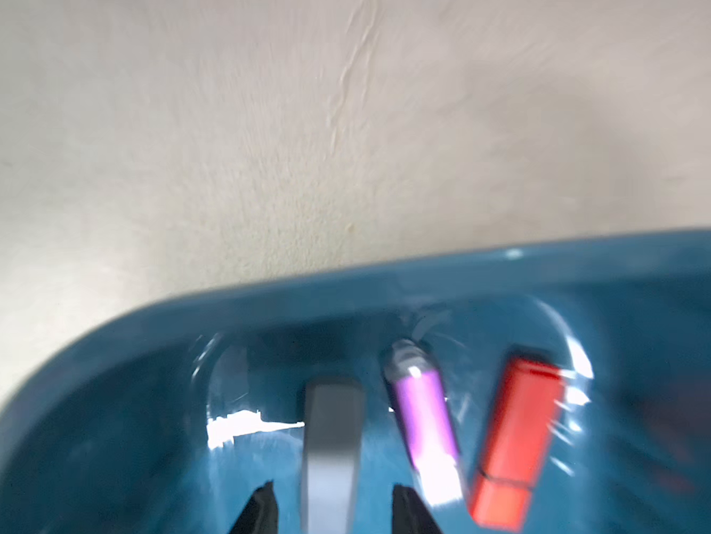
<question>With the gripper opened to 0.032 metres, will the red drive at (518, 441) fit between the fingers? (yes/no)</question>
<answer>yes</answer>
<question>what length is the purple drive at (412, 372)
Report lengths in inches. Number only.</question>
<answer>2.2</answer>
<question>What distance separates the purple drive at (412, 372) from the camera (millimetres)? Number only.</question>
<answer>108</answer>
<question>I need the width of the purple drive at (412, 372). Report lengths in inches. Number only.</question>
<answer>0.6</answer>
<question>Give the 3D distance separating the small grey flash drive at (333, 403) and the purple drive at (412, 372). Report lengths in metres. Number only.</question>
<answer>0.025</answer>
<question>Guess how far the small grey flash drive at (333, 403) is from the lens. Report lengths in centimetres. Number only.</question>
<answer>10.7</answer>
